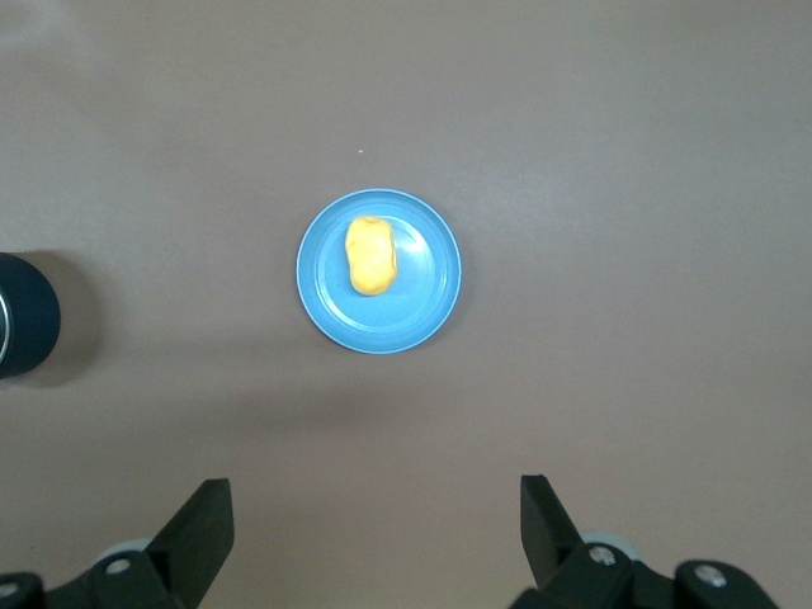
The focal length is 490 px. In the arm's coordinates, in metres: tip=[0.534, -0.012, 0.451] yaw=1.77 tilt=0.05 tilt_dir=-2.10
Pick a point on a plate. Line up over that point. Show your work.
Plate: pixel (390, 322)
Where the gripper would land: (410, 325)
Gap right in the image: about -0.025 m
Gap up in the image: about 0.003 m
Image right, in the arm's axes = (cos(yaw), sin(yaw)) = (cos(1.77), sin(1.77)) = (-0.198, 0.980)
Image up, in the arm's axes = (-sin(yaw), cos(yaw)) = (-0.980, -0.198)
Move = gap right * image right + gap up * image up = -0.025 * (-0.198, 0.980) + 0.003 * (-0.980, -0.198) = (0.002, -0.025) m
Target = tip + move = (0.534, -0.012) + (0.002, -0.025) = (0.536, -0.037) m
Length of the move = sqrt(0.002^2 + (-0.025)^2) = 0.025 m
Lined up to begin with (within 0.02 m)? 0.025 >= 0.02, so no
